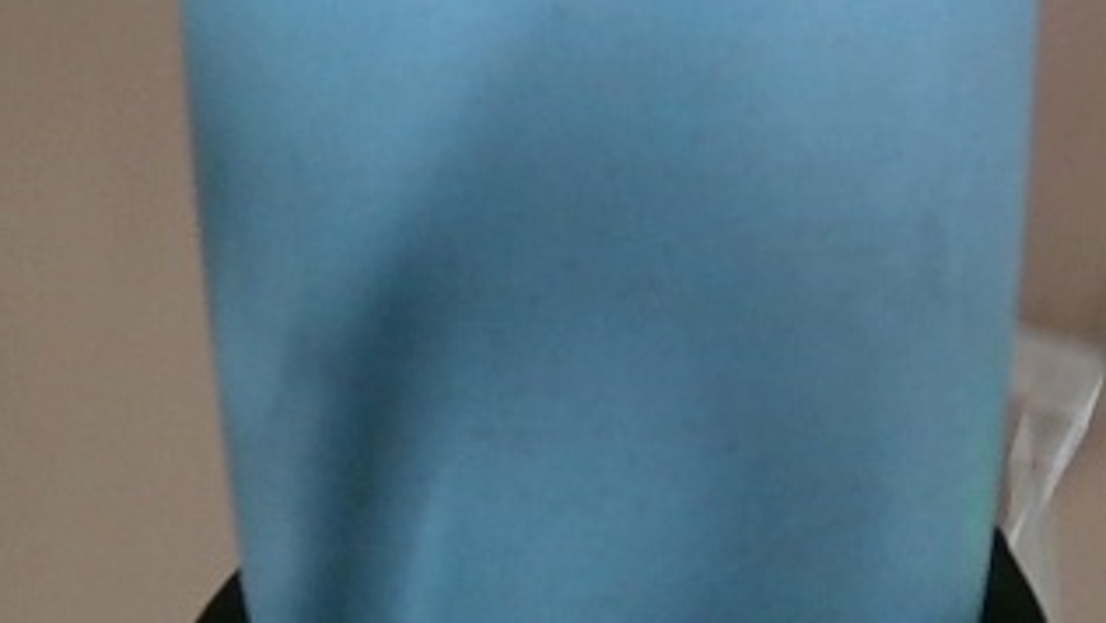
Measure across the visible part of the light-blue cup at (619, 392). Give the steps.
Physical size ≈ 6.7 cm
Edge pixels: (222, 392), (1002, 392)
Apparent size = 1002 - 222 = 780 px
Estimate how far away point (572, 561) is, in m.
0.102
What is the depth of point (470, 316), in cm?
9.7
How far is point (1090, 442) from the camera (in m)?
0.571
